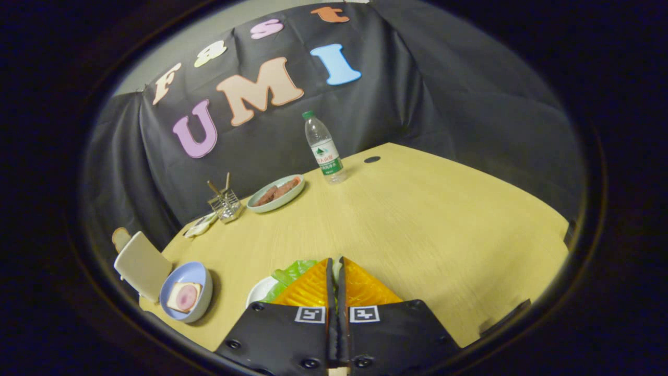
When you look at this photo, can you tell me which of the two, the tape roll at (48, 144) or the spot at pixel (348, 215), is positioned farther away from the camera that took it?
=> I don't see a tape roll.
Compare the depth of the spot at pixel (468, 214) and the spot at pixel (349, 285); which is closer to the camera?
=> the spot at pixel (349, 285)
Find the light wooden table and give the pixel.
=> (428, 230)
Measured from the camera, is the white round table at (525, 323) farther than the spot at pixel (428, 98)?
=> This image doesn't seem to have a white round table in it.
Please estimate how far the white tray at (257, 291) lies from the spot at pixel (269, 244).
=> 143 mm
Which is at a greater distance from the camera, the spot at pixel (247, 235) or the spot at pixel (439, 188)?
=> the spot at pixel (247, 235)
